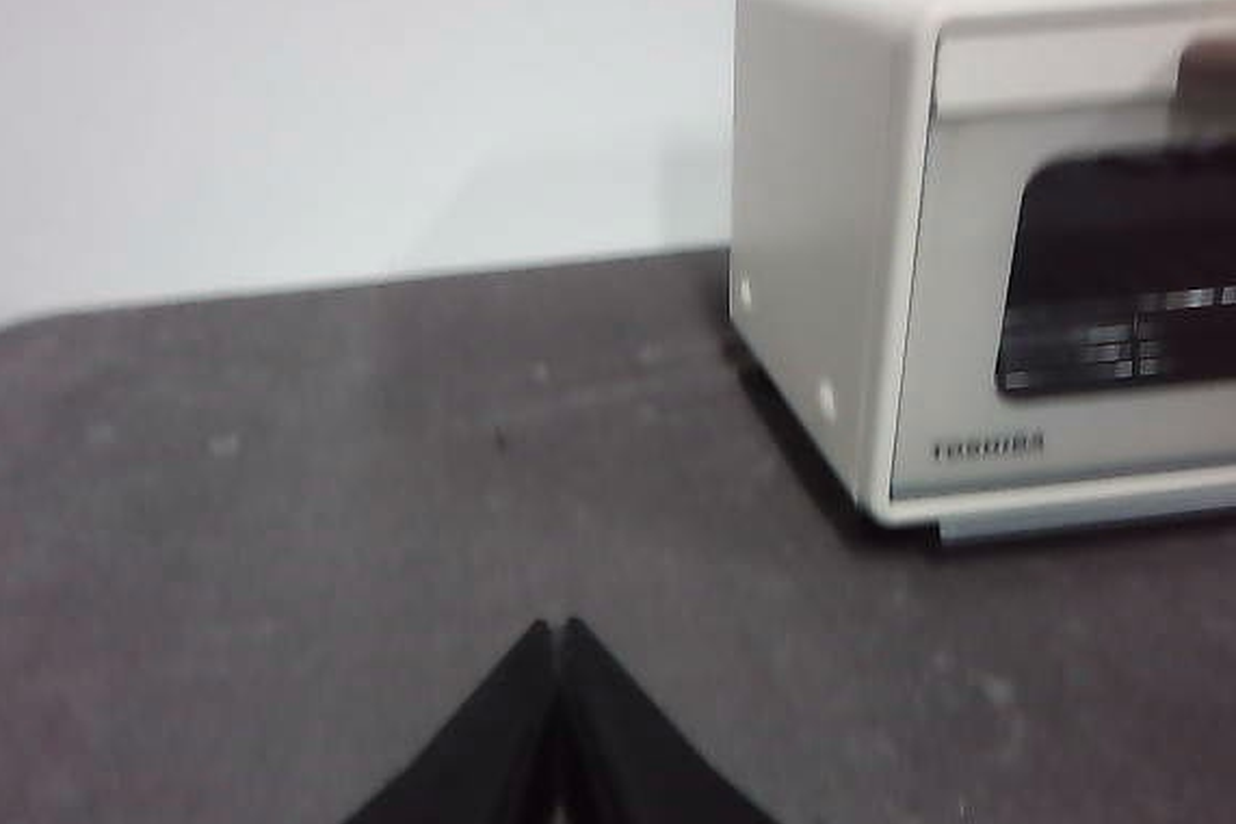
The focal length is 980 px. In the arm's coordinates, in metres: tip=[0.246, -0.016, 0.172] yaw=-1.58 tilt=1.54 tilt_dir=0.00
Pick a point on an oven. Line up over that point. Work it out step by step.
Oven: at (977, 234)
Going straight down, the gripper lands: below the image
Error right in the image ≈ 0.131 m
Error up in the image ≈ 0.208 m
Image right, in the arm's axes = (cos(yaw), sin(yaw)) = (cos(-1.58), sin(-1.58)) = (-0.009, -1.000)
Image up, in the arm's axes = (-sin(yaw), cos(yaw)) = (1.000, -0.009)
Move = error right × image right + error up × image up = 0.131 × (-0.009, -1.000) + 0.208 × (1.000, -0.009) = (0.207, -0.133) m
Goal = tip + move = (0.246, -0.016) + (0.207, -0.133) = (0.453, -0.149) m
Length of the move = √(0.207² + (-0.133)²) = 0.246 m
Lined up to begin with (within 0.02 m)? 0.246 ≥ 0.02, so no
